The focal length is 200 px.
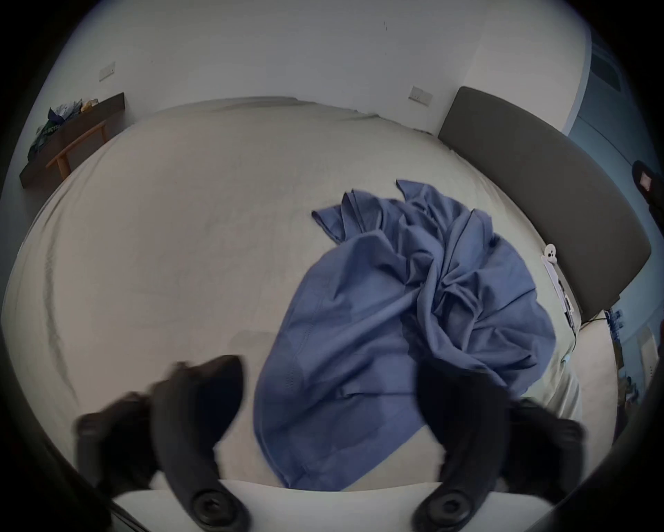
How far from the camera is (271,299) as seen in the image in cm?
17.0

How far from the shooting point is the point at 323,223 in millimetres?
243

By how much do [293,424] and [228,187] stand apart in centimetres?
29.8

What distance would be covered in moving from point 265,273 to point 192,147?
0.408 meters

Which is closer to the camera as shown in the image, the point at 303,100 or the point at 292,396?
the point at 292,396

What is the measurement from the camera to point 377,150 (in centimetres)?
48.4

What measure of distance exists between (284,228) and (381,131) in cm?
74.9

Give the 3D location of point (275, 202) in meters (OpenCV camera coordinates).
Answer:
(-0.077, -0.087, 0.250)

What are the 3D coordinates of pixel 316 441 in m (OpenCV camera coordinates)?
(-0.011, 0.126, 0.106)

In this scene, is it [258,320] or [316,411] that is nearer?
[316,411]

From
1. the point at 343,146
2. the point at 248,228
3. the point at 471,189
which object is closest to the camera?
the point at 248,228

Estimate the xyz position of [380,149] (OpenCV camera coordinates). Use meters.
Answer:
(0.140, -0.344, 0.501)

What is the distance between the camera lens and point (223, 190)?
9.69 inches

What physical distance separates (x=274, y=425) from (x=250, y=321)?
0.086 m

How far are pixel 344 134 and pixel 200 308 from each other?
1.982ft

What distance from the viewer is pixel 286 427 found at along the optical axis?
11.0 cm

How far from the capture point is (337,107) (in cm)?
94.5

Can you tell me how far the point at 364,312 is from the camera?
0.177 meters

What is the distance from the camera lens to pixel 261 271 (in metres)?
0.184

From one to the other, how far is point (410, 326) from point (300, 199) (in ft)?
0.702

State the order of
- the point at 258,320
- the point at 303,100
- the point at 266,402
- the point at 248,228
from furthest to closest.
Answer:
the point at 303,100 → the point at 248,228 → the point at 258,320 → the point at 266,402

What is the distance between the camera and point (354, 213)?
0.791 feet

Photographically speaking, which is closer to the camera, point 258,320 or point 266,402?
point 266,402
